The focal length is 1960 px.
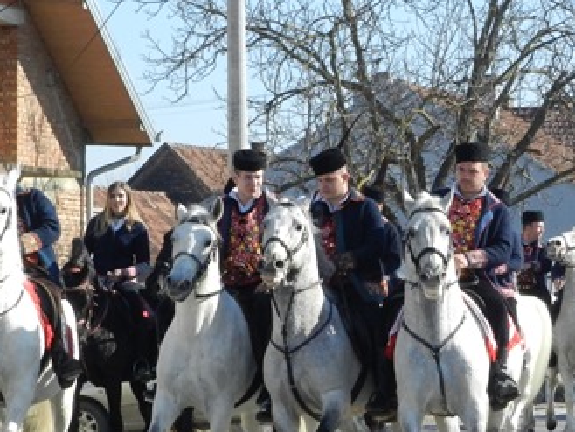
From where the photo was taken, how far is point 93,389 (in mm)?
20128

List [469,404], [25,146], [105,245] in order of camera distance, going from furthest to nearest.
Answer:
1. [25,146]
2. [105,245]
3. [469,404]

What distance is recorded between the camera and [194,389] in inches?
510

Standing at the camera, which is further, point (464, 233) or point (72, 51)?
point (72, 51)

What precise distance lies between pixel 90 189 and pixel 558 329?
38.8 feet

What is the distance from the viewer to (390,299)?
44.3 feet

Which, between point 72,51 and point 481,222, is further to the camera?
point 72,51

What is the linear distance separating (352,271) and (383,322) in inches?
16.2

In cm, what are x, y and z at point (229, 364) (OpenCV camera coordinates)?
(-38, 98, 1300)

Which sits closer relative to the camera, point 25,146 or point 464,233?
point 464,233

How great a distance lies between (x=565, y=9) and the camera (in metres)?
30.5

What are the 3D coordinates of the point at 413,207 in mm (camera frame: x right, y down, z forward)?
(783, -55, 12206)

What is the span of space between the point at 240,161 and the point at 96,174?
18110 mm

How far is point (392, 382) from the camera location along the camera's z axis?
1323cm

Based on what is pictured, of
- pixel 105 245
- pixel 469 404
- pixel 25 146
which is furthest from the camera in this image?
pixel 25 146

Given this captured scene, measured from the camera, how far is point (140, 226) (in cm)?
1753

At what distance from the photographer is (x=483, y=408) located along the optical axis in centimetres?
1263

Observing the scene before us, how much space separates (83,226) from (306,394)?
19.7m

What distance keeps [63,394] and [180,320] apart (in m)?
2.15

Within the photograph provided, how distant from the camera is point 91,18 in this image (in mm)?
30364

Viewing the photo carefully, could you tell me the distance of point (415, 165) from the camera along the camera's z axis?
3068 centimetres

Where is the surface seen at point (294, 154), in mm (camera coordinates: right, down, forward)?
(117, -1012, 32568)

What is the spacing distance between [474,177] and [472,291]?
841 millimetres
